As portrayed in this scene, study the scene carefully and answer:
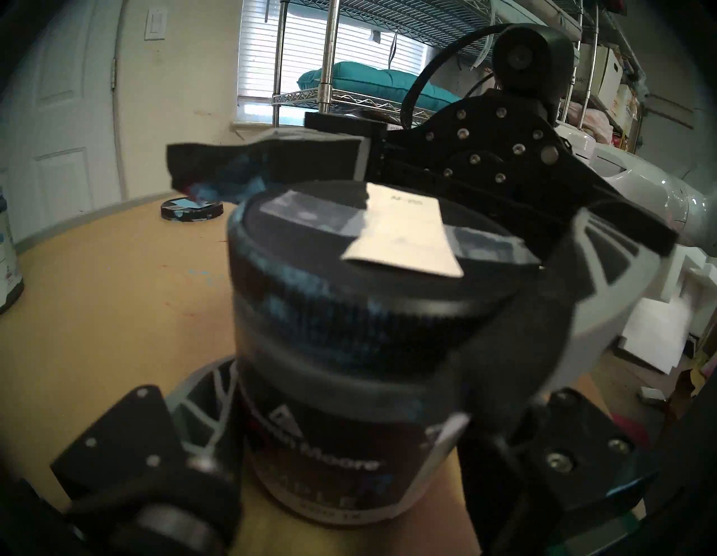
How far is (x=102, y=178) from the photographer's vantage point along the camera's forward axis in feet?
2.575

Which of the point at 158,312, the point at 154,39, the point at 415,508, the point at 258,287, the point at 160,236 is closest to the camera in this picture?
the point at 258,287

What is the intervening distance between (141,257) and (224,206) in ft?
0.535

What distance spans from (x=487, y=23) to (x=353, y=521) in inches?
47.71

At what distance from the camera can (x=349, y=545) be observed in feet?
0.223

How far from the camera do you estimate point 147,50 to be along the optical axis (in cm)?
65.1

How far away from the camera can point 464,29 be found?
833 mm

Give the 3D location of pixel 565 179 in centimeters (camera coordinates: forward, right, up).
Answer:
(9.2, 7.8, 3.6)

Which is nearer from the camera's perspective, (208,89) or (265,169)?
(265,169)

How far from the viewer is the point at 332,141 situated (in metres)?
0.105

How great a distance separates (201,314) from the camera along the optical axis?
0.153 metres

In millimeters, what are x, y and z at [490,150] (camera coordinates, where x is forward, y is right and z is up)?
(106, 55, 52)

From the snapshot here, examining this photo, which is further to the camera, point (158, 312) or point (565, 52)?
point (158, 312)

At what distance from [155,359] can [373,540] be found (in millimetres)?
119

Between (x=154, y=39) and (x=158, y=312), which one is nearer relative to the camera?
(x=158, y=312)

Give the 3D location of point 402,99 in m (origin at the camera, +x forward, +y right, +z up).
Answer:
(0.731, 0.127, 0.502)

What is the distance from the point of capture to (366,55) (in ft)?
3.481

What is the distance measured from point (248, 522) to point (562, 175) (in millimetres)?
159

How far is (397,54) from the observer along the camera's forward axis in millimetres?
1123

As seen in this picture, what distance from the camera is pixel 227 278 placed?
19.2 centimetres

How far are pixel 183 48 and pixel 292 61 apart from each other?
0.404m

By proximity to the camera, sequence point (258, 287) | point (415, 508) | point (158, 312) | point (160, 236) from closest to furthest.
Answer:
1. point (258, 287)
2. point (415, 508)
3. point (158, 312)
4. point (160, 236)

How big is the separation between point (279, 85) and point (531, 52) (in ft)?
3.336
